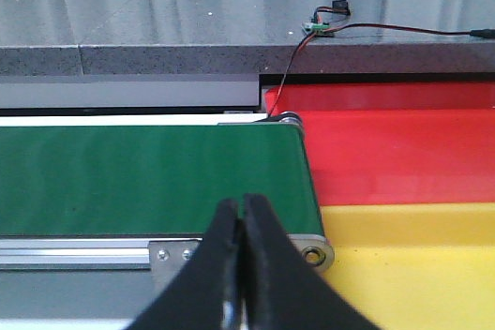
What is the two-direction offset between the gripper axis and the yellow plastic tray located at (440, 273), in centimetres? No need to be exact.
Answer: Right 15 centimetres; down 17 centimetres
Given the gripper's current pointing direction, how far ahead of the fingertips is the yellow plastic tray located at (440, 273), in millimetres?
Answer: 183 millimetres
